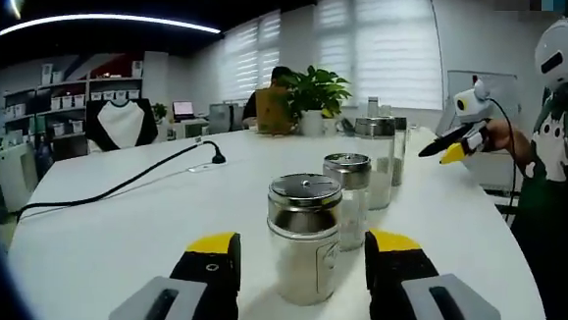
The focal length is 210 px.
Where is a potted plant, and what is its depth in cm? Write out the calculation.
Location: (316, 91)
Edges: (290, 107), (349, 92)
Apparent size = √((349 - 290)² + (107 - 92)²) = 61 px
Real size ≈ 30.8 cm
Distance from the camera = focal length · real size / apparent size = 210 · 30.8 / 61 = 106.0 cm
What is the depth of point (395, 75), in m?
2.223
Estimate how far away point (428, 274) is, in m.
0.054
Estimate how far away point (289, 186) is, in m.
0.113
